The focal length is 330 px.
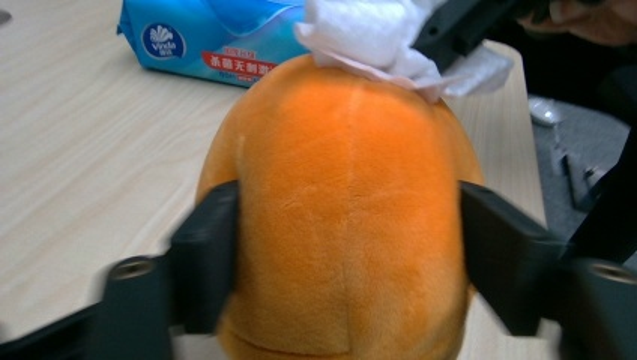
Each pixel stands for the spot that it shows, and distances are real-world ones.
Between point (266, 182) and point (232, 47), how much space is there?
0.674 feet

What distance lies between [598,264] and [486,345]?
0.118m

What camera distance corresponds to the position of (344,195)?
73 mm

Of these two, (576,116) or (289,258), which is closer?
(289,258)

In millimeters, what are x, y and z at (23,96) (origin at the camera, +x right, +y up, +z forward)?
(-222, 63, 244)

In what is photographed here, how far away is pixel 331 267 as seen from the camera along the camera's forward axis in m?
0.071

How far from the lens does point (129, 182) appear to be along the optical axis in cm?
20.2

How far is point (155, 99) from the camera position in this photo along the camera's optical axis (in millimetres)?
256

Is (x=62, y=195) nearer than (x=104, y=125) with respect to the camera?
Yes

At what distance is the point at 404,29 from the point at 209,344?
14.5cm

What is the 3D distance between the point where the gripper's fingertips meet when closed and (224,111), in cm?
17.6

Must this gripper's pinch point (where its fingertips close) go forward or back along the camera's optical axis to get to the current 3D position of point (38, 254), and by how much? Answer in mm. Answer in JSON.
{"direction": "forward", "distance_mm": 53}

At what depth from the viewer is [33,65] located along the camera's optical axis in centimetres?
27.1

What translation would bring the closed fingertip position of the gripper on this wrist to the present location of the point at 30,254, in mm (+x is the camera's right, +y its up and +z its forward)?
(-157, -31, 53)

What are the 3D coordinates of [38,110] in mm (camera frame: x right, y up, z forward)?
(-204, 51, 236)

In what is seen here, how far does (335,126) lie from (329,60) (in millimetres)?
21

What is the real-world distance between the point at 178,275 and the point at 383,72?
0.252ft

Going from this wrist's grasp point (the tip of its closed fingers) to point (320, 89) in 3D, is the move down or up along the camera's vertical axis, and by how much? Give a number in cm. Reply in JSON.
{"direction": "up", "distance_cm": 3.1}

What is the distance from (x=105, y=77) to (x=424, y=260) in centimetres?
30.1

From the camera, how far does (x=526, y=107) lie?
0.306 metres

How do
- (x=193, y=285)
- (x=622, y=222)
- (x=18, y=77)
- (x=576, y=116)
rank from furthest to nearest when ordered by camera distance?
(x=576, y=116) → (x=622, y=222) → (x=18, y=77) → (x=193, y=285)

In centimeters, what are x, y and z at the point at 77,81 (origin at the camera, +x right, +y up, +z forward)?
(-19.6, 8.0, 26.3)

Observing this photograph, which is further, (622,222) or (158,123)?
(622,222)

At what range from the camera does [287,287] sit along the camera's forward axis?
0.072m

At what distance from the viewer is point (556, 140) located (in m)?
1.354

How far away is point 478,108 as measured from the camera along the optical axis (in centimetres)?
29.5

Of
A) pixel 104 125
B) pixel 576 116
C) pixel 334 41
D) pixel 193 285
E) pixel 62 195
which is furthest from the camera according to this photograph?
pixel 576 116
